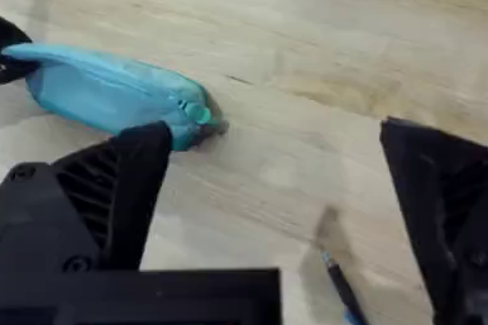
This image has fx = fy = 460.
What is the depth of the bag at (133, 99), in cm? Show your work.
True span ~ 21.8 cm
Endpoints: (33, 73), (225, 124)
Apparent span = sqrt((225 - 33)**2 + (124 - 73)**2) = 199 px
Distance = focal length * true span / apparent span = 460 * 21.8 / 199 = 50.4 cm
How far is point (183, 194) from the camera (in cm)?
47.8
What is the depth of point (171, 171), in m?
0.490
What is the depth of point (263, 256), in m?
0.438
